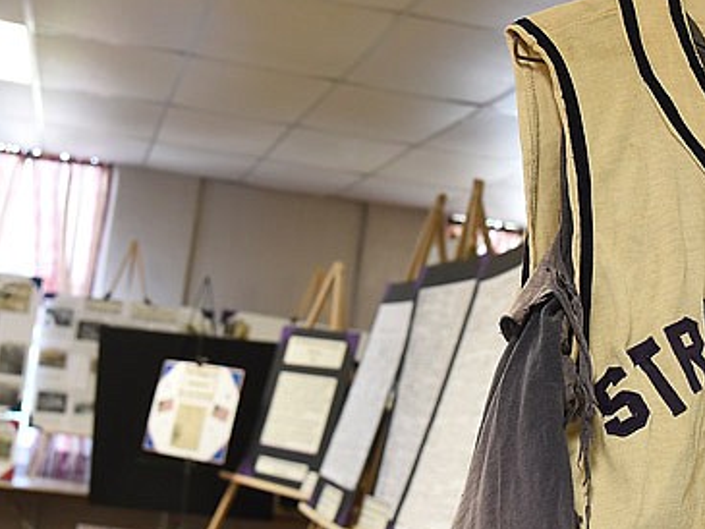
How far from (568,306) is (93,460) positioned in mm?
4604

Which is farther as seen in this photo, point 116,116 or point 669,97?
point 116,116

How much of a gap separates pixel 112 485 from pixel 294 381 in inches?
60.9

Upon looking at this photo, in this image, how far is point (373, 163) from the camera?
6.54 m

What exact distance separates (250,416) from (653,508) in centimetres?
433

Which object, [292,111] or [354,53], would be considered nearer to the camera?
[354,53]

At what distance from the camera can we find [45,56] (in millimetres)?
5044

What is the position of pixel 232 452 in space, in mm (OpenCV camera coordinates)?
(-538, 846, 5360)

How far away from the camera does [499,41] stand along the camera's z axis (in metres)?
4.23

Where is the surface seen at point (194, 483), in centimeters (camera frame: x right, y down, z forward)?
(-72, 99, 541)

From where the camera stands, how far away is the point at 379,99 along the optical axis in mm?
5160

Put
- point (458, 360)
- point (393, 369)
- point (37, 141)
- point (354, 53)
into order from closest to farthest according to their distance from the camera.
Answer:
point (458, 360) → point (393, 369) → point (354, 53) → point (37, 141)

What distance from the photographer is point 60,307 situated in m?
6.55

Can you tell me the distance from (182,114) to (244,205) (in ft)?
6.27

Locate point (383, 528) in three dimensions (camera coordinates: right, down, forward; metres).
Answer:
(0.07, 0.61, 2.75)

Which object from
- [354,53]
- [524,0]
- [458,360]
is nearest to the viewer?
[458,360]

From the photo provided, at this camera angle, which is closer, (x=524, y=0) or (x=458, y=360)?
(x=458, y=360)

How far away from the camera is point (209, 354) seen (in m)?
5.34

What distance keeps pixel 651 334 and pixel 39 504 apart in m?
5.98

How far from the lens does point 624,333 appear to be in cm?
111

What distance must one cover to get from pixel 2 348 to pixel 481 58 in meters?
3.32

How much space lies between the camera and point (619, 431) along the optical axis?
3.60 feet

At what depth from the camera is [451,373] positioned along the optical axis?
8.58 ft
